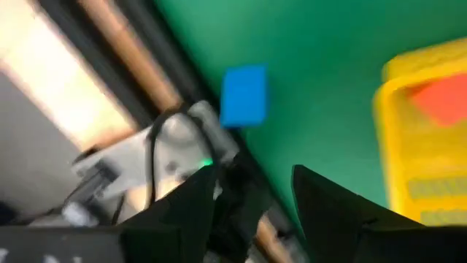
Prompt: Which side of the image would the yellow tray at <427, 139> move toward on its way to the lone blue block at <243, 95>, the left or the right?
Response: left

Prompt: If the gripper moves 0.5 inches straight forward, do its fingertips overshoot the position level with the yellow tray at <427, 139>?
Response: nope

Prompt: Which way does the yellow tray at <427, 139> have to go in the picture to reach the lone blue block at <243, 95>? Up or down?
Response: up

